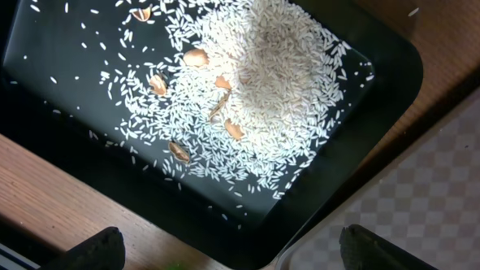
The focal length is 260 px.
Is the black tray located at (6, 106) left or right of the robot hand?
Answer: left
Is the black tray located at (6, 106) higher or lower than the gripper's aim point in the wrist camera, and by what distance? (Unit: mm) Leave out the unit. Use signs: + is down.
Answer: -12
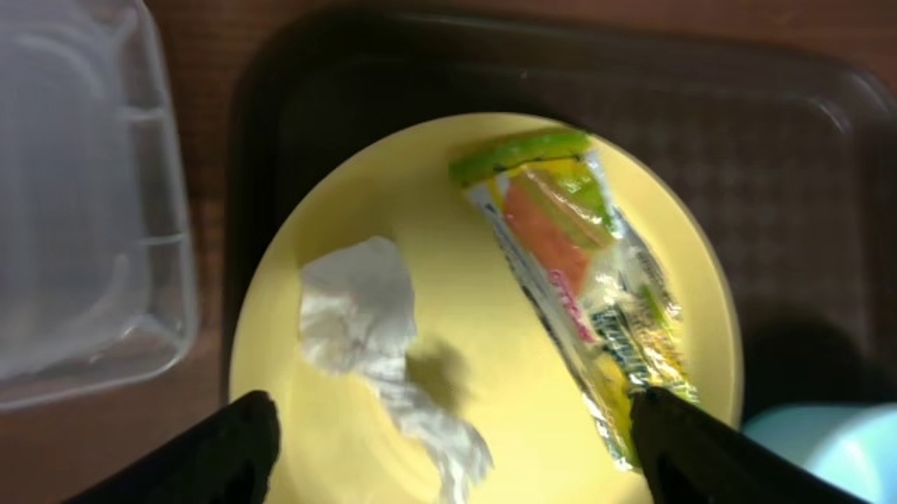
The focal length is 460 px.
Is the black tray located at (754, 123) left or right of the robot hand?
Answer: right
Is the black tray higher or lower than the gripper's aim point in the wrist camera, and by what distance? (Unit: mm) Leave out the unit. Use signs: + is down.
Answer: -33
